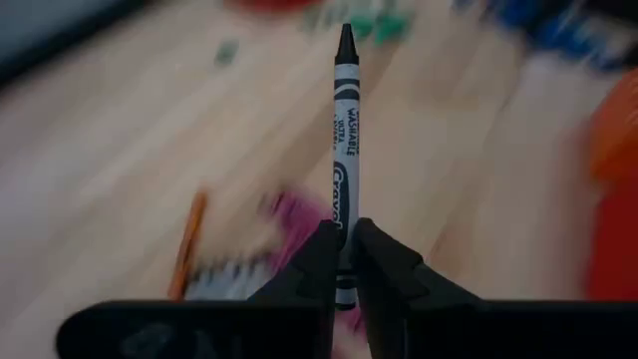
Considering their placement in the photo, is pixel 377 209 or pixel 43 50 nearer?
pixel 377 209

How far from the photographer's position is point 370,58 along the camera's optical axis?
34.4cm

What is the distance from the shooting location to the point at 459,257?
0.233 meters

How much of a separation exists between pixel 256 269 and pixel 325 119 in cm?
14.8

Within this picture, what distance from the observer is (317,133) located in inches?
11.24

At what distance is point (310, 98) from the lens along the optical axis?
307mm

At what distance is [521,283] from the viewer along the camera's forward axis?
0.225 m

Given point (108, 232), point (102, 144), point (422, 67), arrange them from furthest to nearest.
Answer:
point (422, 67) → point (102, 144) → point (108, 232)

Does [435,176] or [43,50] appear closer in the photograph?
[435,176]

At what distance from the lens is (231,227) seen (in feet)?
0.770

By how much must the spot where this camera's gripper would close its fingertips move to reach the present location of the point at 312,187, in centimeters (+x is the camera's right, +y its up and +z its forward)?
(-1.7, 1.5, 14.7)

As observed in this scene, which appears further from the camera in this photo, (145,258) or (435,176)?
(435,176)

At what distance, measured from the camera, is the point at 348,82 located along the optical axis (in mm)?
102

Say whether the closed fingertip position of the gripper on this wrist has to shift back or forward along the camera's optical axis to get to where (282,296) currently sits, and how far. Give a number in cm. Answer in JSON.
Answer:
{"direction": "back", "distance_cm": 5.0}

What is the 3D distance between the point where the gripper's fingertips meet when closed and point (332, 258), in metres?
0.033

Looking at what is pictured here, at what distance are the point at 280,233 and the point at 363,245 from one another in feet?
0.499

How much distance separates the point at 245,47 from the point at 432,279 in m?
0.336

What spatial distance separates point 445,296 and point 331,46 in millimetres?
336

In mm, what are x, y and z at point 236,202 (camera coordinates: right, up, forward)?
(-64, -16, 246)

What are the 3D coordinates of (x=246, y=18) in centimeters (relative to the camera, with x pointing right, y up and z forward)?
(-8.6, 18.9, 37.0)

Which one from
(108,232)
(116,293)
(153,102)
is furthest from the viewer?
(153,102)

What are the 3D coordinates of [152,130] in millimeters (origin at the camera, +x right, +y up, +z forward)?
(-146, 45, 278)

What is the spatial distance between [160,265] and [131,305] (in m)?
0.208

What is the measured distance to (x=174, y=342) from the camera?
35 millimetres

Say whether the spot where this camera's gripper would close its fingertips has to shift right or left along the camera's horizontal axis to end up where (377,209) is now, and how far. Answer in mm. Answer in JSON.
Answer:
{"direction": "right", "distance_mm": 33}

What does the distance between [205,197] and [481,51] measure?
0.333 meters

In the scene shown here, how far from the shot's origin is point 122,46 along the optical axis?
0.333m
